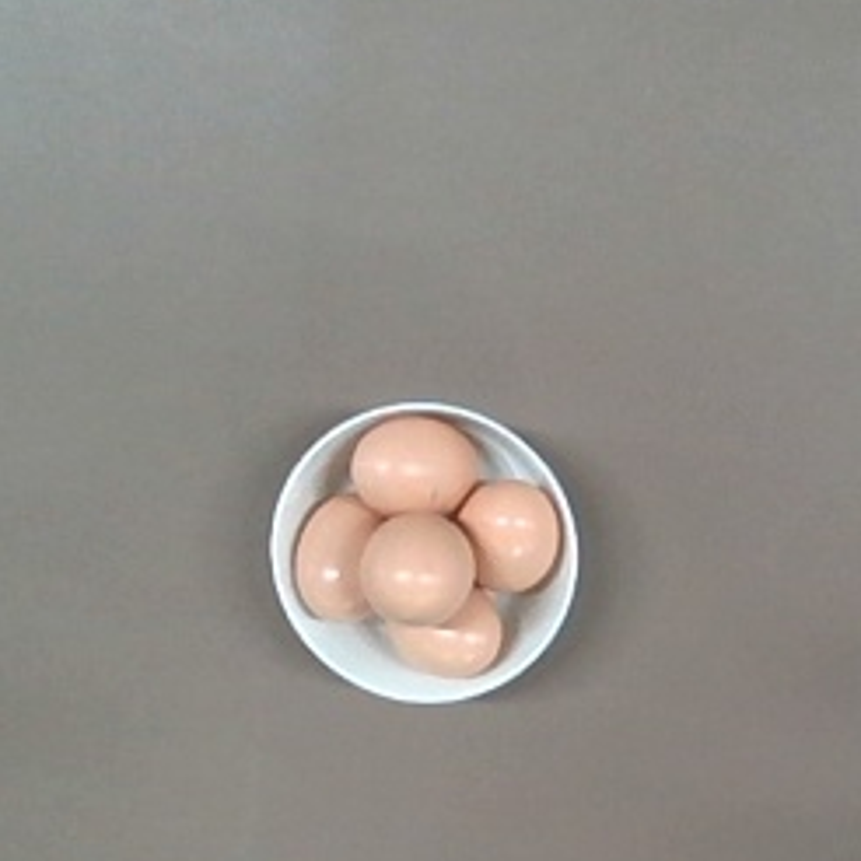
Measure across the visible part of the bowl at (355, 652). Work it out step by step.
Physical size ≈ 12.2 cm
Edge pixels: (271, 553), (575, 553)
Size in the image = 575 − 271 = 304 px
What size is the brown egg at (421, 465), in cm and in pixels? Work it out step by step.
Physical size ≈ 4.8 cm
Edge pixels: (351, 465), (477, 465)
Size in the image = 477 − 351 = 126 px
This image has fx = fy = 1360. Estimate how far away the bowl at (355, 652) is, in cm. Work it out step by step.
Distance = focal length × physical size / size in the image = 1360 × 12.2 / 304 = 54.6 cm
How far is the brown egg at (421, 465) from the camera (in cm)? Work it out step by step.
Distance = focal length × physical size / size in the image = 1360 × 4.8 / 126 = 51.8 cm
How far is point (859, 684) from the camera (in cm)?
58.9
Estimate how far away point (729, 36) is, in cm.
52.1
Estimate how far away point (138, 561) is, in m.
0.58
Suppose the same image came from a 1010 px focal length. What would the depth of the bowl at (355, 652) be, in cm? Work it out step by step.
Distance = focal length × physical size / size in the image = 1010 × 12.2 / 304 = 40.5 cm
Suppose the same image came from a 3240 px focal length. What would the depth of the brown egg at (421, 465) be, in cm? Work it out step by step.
Distance = focal length × physical size / size in the image = 3240 × 4.8 / 126 = 123.4 cm
